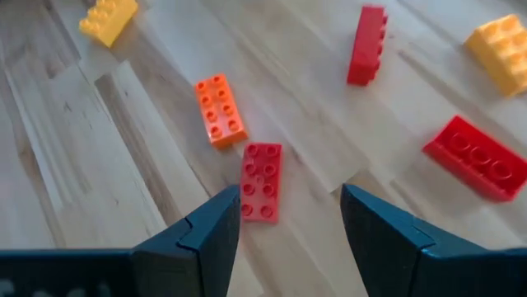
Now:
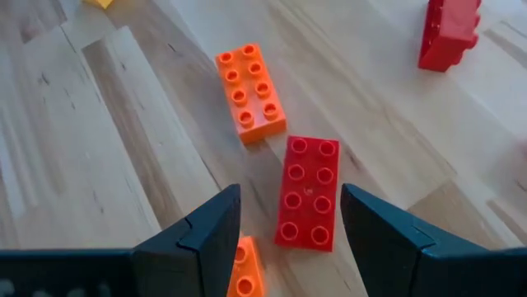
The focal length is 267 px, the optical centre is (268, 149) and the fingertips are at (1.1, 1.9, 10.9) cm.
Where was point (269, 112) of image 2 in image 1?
[232, 126]
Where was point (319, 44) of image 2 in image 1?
[273, 68]
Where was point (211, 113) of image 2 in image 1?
[192, 127]
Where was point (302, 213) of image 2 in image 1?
[254, 196]
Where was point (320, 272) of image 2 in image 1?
[270, 238]
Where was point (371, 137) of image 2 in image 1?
[309, 138]
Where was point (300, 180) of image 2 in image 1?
[252, 173]
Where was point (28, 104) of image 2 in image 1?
[57, 127]
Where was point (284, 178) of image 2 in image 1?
[242, 173]
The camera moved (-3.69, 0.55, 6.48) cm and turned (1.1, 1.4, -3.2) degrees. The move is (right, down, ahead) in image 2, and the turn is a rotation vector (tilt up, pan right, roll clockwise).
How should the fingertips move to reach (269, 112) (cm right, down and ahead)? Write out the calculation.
Match in image 1: (232, 126)
Lens distortion: small
Without the rotation = (232, 126) rotated by (-1.1, -1.4, 3.2) degrees = (227, 129)
Disparity in x = 227 - 269 = -42 px
Pixels from centre = 227 - 268 = -41 px
Depth = (focal length × move right - pixels from centre × move ahead) / disparity = (267 × (-3.69) - (-41) × 6.48) / (-42) = (-985.23 - (-265.68)) / (-42) = -719.55 / (-42) = 17.1 cm
Right of the camera = (x - centre x) × depth / focal length = (269 - 268) × 17.1 / 267 = 0.1 cm
Down from the camera = (y - centre y) × depth / focal length = (112 - 149) × 17.1 / 267 = -2.4 cm
From the fingertips = (right, down, depth) - fingertips = (0.1, -2.4, 17.1) - (1.1, 1.9, 10.9) = (-1.0, -4.3, 6.2) cm
Between the fingers? no
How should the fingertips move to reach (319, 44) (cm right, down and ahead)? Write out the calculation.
Match in image 1: (273, 68)
Lens distortion: small
Without the rotation = (273, 68) rotated by (-1.1, -1.4, 3.2) degrees = (271, 74)
Disparity in x = 271 - 319 = -48 px
Pixels from centre = 271 - 268 = 3 px
Depth = (focal length × move right - pixels from centre × move ahead) / disparity = (267 × (-3.69) - 3 × 6.48) / (-48) = (-985.23 - 19.44) / (-48) = -1004.67 / (-48) = 20.9 cm
Right of the camera = (x - centre x) × depth / focal length = (319 - 268) × 20.9 / 267 = 4.0 cm
Down from the camera = (y - centre y) × depth / focal length = (44 - 149) × 20.9 / 267 = -8.2 cm
From the fingertips = (right, down, depth) - fingertips = (4.0, -8.2, 20.9) - (1.1, 1.9, 10.9) = (2.9, -10.1, 10.0) cm
Between the fingers? no
